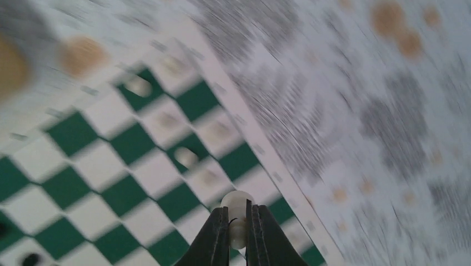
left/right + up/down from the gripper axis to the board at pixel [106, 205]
The alignment correction needed for the board at pixel [106, 205] in the tool frame is 131 millimetres left and 89 millimetres down.
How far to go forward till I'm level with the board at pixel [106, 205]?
Something like 104 millimetres.
